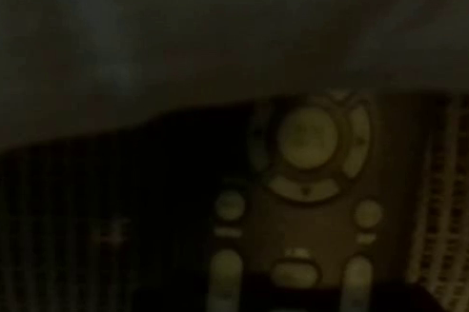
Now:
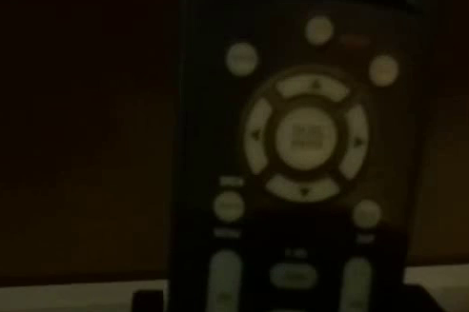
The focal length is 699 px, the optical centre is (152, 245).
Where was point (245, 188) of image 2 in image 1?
moved
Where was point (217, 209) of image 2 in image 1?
moved
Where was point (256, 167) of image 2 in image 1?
moved
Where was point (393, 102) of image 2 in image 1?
moved
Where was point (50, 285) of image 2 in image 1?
out of view
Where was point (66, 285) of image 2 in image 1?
out of view
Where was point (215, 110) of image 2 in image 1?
moved
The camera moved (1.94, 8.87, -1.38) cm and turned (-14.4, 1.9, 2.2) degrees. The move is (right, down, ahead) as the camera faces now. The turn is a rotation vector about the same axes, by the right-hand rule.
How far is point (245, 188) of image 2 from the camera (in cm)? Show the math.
Match in image 1: it moved, so can't triangulate
Estimated depth ≈ 13.2 cm
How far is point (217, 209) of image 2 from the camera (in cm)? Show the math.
Match in image 1: it moved, so can't triangulate
Estimated depth ≈ 13.3 cm
